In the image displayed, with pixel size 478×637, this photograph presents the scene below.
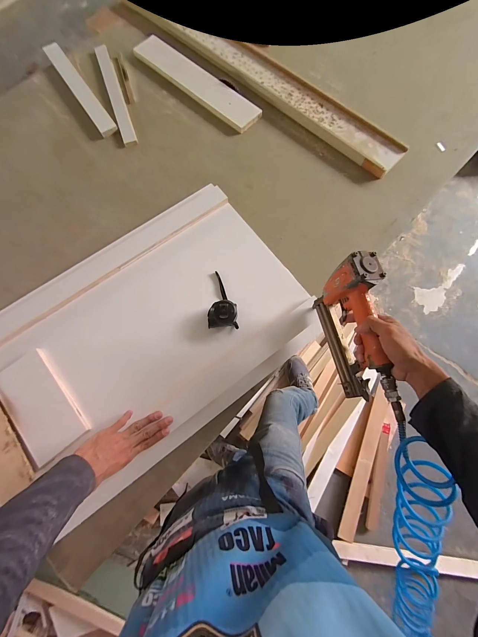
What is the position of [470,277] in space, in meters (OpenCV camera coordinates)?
(1.315, -0.236, 1.451)

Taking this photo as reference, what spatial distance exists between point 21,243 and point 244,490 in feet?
2.622

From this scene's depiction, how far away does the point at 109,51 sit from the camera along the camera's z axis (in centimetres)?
81.0

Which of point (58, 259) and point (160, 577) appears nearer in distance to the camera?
point (160, 577)

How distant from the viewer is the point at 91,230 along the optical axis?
0.674 m

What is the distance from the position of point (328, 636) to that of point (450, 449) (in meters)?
0.263

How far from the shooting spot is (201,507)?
1.478ft

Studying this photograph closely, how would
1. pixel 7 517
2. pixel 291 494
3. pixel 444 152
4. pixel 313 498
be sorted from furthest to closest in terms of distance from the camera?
1. pixel 313 498
2. pixel 444 152
3. pixel 291 494
4. pixel 7 517

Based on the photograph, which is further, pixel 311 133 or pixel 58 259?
pixel 311 133

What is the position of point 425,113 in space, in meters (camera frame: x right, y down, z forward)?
(0.553, -0.608, 0.757)

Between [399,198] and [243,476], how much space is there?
818 mm

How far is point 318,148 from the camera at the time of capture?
2.442ft

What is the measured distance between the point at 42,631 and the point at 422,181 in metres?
2.099

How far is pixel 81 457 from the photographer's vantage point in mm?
424

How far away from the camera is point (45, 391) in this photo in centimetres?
52.9

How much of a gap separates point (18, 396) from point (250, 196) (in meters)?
0.705

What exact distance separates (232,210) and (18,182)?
1.932ft

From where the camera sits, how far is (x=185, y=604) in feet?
0.868

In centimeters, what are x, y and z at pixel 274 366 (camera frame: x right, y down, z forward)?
(8.0, 11.0, 57.7)

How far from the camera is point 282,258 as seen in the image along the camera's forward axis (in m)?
0.655

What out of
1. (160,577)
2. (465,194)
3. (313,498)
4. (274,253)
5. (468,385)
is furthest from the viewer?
(465,194)

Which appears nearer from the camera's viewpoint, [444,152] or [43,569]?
[43,569]

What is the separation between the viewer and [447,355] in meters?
1.320
